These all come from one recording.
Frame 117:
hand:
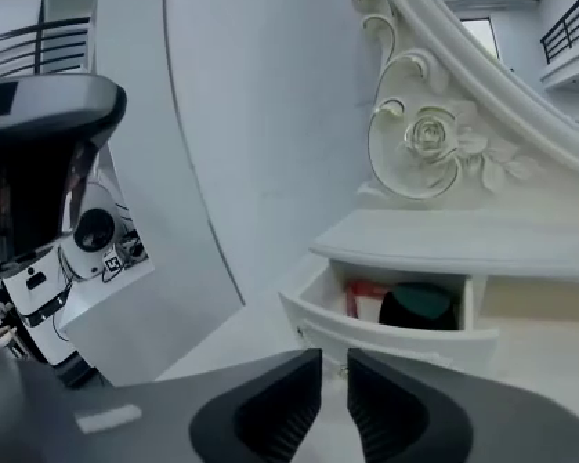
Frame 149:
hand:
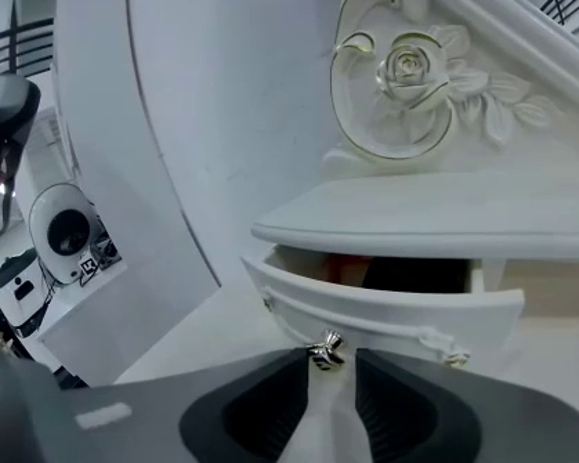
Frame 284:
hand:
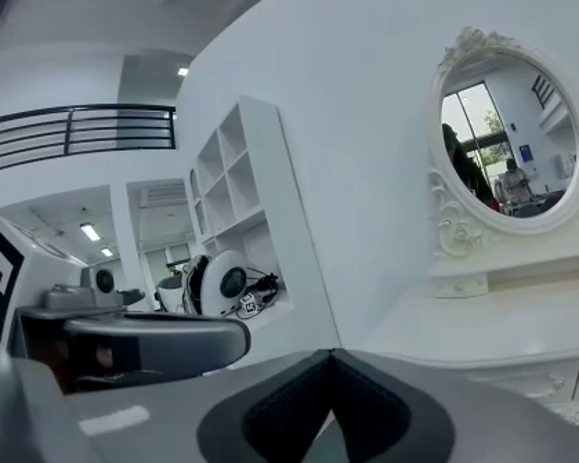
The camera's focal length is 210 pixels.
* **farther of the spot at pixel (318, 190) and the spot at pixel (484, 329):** spot at pixel (318, 190)
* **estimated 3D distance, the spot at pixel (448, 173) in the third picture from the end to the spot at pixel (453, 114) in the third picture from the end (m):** 0.070
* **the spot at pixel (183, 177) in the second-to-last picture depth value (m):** 0.610
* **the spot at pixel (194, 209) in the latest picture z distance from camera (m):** 1.705
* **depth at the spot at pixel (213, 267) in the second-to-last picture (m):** 0.787
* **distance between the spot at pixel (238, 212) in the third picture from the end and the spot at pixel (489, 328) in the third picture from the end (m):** 0.631
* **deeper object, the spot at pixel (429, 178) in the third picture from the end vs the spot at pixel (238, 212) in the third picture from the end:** spot at pixel (238, 212) in the third picture from the end
